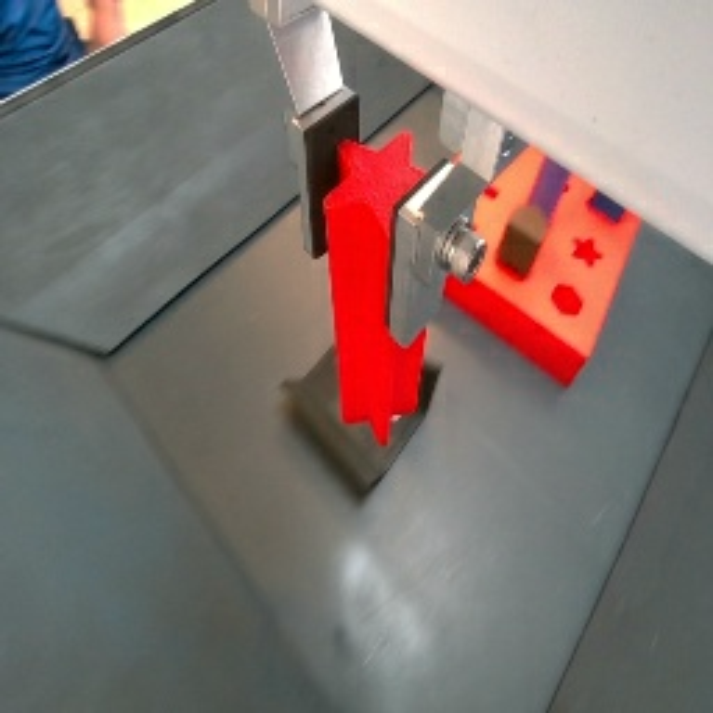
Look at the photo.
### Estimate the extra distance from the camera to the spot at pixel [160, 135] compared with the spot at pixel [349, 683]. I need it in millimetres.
~139 millimetres

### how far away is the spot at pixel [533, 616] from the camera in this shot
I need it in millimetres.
~398 millimetres

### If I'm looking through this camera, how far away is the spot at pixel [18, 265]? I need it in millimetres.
~442 millimetres

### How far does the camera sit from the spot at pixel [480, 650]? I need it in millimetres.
~385 millimetres

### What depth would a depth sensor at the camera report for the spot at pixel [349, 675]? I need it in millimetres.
~372 millimetres

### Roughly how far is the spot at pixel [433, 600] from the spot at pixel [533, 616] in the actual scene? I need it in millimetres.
~93 millimetres

